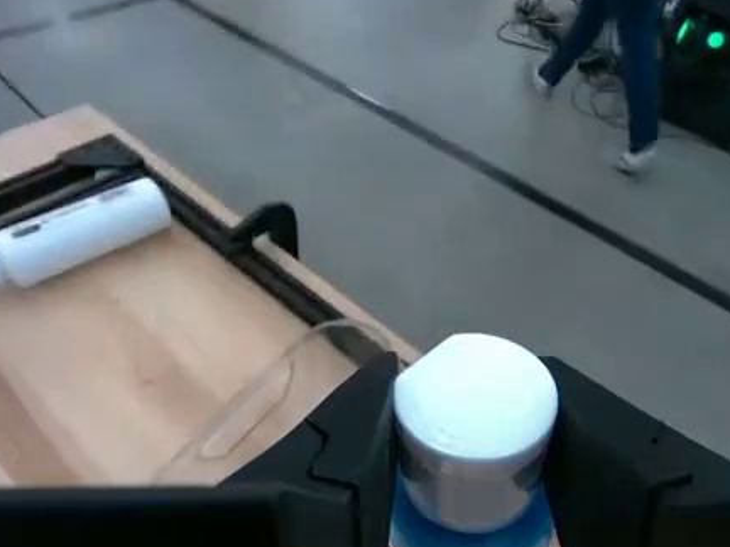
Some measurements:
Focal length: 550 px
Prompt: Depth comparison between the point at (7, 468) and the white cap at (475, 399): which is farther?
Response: the point at (7, 468)

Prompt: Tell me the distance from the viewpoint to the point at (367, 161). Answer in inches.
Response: approx. 81.6 in

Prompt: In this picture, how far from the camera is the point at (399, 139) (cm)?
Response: approx. 218.1 cm

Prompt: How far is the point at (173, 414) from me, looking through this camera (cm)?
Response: approx. 41.9 cm

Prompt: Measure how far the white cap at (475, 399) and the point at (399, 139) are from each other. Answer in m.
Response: approx. 2.169 m

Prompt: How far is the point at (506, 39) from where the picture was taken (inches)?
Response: approx. 112.4 in

